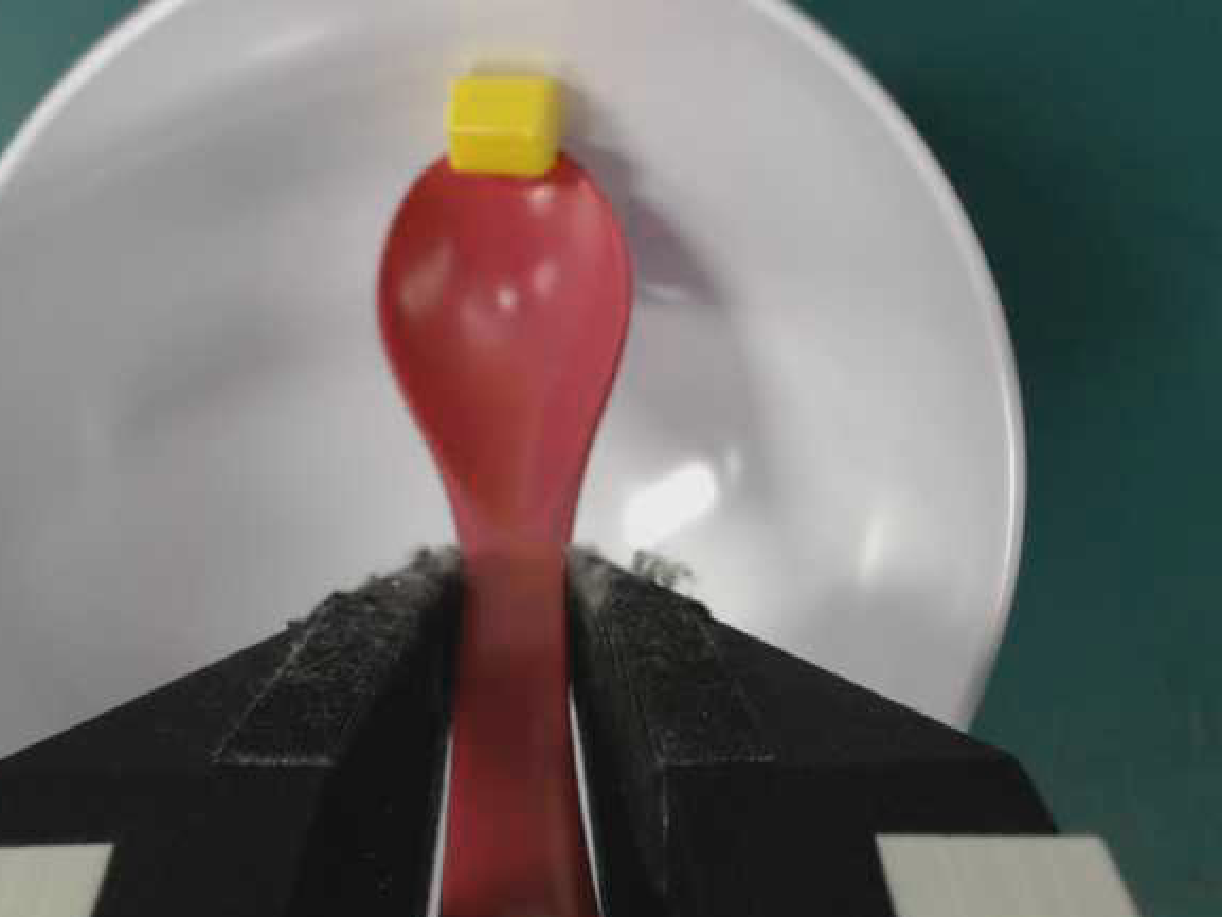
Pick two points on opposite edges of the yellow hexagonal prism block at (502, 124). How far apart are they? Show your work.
Physical size ≈ 1.6 cm
Edges: (445, 124), (560, 124)
Size in the image = 560 - 445 = 115 px
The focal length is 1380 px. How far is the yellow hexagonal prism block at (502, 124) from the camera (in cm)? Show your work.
Distance from the camera = focal length × physical size / size in the image = 1380 × 1.6 / 115 = 19.2 cm
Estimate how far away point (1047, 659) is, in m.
0.235
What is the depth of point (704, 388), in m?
0.224
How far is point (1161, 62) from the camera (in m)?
0.229
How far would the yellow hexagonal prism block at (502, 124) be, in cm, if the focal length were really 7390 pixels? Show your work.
Distance from the camera = focal length × physical size / size in the image = 7390 × 1.6 / 115 = 102.8 cm
